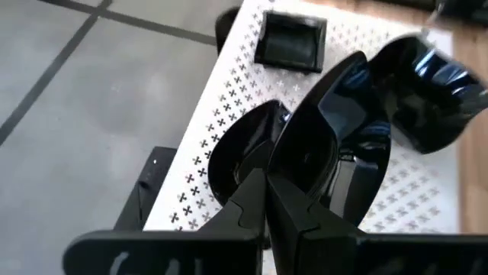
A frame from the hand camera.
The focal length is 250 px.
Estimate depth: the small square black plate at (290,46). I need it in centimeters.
approximately 23.6cm
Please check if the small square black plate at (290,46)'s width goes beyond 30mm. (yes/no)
yes
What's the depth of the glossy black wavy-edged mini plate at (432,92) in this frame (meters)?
approximately 0.213m
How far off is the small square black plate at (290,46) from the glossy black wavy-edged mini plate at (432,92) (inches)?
approximately 5.2in
